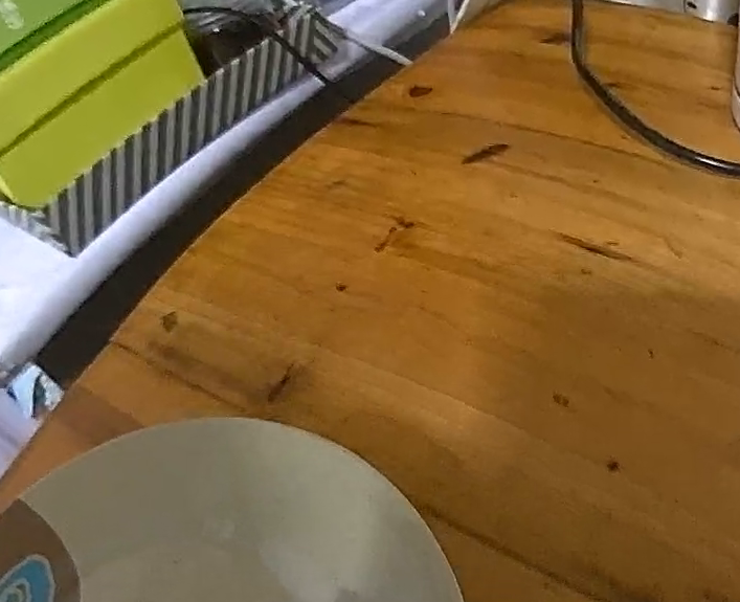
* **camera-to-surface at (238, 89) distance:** 37.8 centimeters
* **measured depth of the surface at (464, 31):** 40.2 centimeters
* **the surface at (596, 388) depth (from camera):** 18.9 centimeters
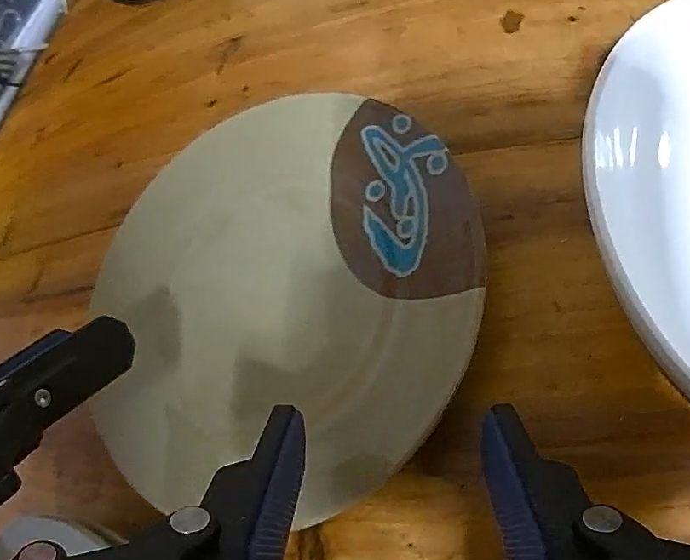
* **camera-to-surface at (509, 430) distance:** 9.3 centimeters
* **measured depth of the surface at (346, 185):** 16.9 centimeters
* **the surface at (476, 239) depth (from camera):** 13.4 centimeters
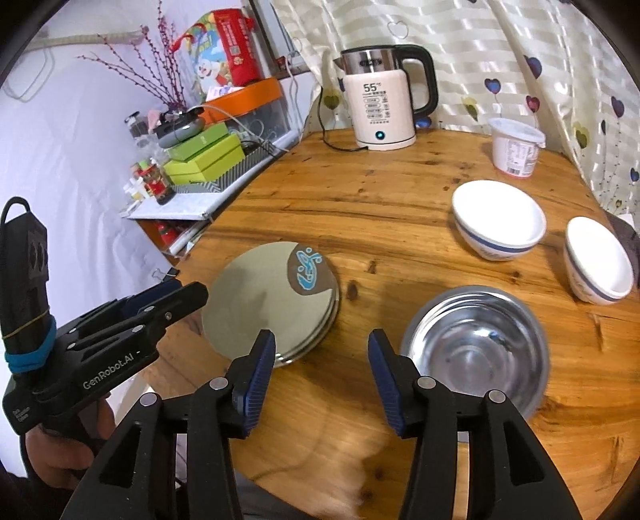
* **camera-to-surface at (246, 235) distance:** 38.9 centimeters
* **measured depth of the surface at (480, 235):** 19.2 centimeters
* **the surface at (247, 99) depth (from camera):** 55.6 centimeters
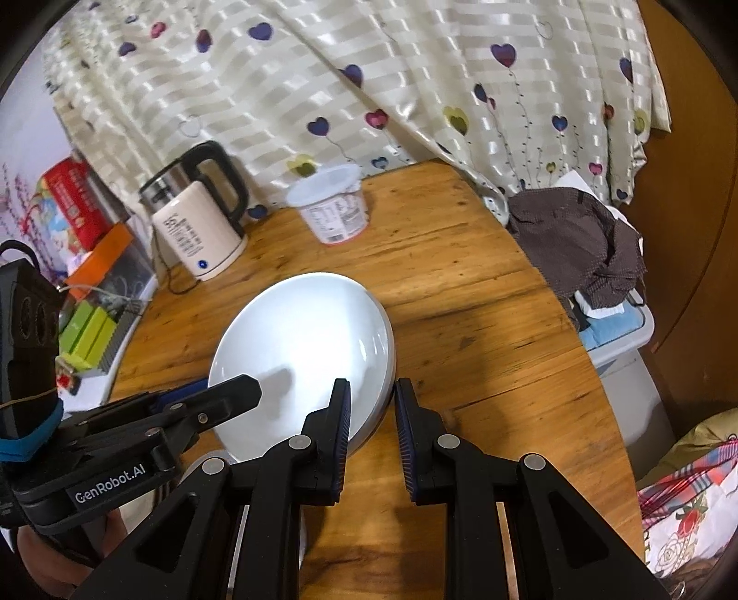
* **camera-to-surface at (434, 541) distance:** 14.8 centimeters
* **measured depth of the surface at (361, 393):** 14.4 centimeters
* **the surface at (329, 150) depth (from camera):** 55.0 centimeters
